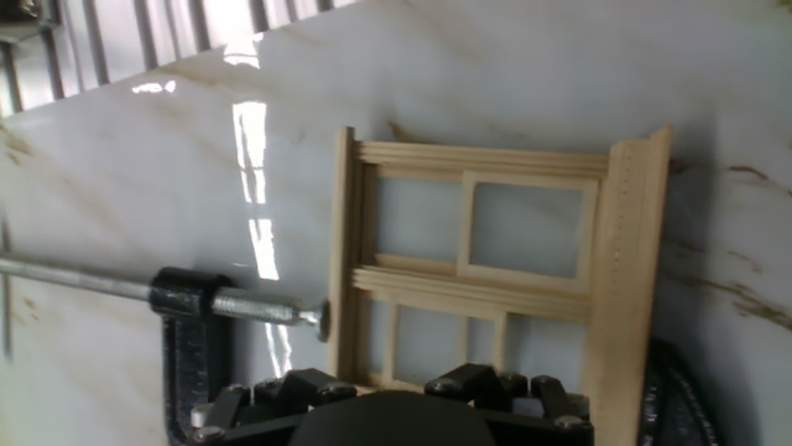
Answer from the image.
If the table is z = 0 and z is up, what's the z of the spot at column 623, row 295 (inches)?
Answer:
about 0.8 inches
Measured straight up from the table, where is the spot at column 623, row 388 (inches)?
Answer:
about 0.9 inches
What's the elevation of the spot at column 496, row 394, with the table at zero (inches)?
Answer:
about 4.7 inches
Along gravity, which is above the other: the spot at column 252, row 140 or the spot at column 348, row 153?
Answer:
the spot at column 348, row 153
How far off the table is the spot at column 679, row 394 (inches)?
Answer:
about 0.7 inches
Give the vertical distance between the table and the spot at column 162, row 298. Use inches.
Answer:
about 1.1 inches
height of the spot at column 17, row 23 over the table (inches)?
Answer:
about 0.8 inches
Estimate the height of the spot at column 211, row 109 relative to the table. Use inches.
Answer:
about 0.0 inches
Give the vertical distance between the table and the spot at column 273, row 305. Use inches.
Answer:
about 0.8 inches
